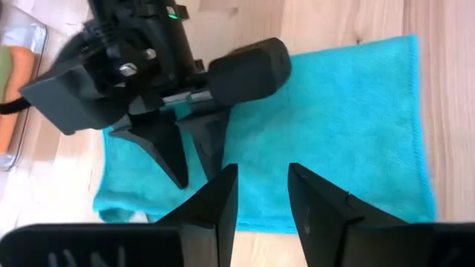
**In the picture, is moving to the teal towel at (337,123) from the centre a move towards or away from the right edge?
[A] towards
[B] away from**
A

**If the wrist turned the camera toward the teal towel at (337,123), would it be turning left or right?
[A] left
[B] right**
B

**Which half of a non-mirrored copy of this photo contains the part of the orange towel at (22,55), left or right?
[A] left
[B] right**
A

